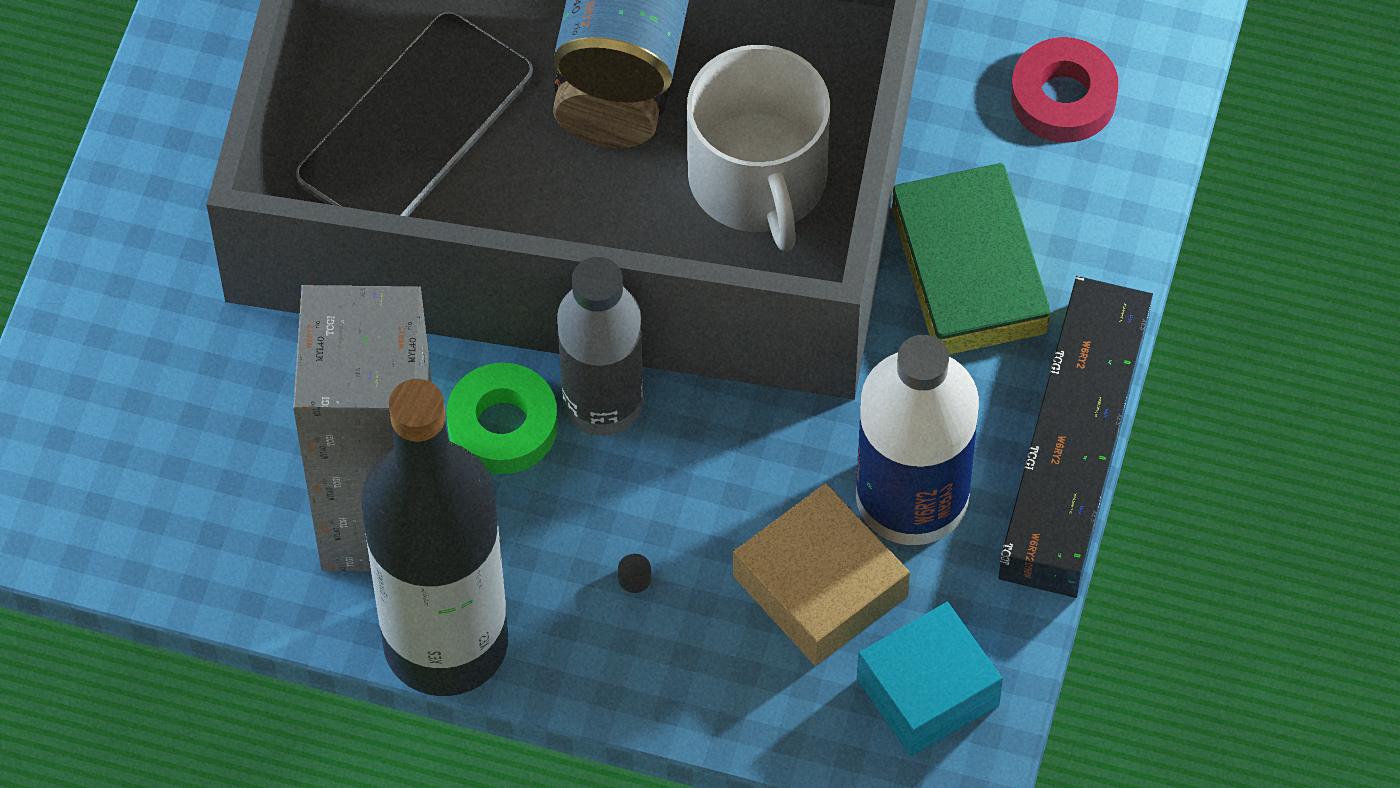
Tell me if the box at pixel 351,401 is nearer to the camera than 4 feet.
no

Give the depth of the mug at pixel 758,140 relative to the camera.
9.6 feet

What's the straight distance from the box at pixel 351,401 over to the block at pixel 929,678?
1.3 feet

